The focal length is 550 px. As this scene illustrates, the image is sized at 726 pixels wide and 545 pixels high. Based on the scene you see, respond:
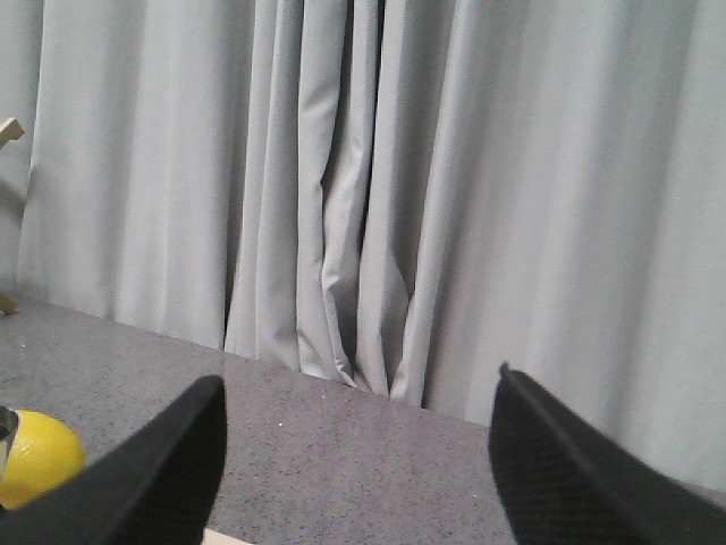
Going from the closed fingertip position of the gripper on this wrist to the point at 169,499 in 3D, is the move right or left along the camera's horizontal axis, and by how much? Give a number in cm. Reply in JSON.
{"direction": "left", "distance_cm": 3.0}

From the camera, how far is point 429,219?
64.1 cm

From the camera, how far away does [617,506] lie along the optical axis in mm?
70

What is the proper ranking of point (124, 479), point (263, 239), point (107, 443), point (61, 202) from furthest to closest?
point (61, 202)
point (263, 239)
point (107, 443)
point (124, 479)

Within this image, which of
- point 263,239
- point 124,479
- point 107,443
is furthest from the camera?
point 263,239

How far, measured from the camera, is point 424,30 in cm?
62.9

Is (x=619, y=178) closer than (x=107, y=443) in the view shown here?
No

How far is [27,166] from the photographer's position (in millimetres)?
840

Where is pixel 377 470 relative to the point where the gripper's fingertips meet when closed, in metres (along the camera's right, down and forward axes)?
(0.009, 0.171, 0.421)

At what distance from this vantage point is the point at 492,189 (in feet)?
2.126

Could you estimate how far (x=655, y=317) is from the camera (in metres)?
0.606

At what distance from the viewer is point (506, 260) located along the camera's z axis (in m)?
0.651

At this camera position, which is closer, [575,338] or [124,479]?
[124,479]

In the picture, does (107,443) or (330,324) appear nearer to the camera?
(107,443)

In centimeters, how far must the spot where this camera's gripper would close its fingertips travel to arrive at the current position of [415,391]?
58.5

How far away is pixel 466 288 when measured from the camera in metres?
0.674

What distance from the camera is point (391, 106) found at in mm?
626

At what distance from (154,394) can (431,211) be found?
37.5 centimetres

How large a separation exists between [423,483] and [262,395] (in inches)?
8.94

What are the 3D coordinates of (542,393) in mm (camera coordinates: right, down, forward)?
(33, 25, 104)

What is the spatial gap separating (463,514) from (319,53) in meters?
0.511

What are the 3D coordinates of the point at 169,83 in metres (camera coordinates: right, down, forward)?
(-0.262, -0.235, 0.742)

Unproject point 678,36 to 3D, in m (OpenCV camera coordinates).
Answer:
(0.317, -0.227, 0.568)

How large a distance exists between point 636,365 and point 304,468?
1.239ft

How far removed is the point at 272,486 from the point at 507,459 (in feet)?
1.414

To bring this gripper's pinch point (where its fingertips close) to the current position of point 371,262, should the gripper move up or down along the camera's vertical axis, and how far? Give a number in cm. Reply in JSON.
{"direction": "up", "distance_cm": 2.9}

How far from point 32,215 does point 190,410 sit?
89.6 cm
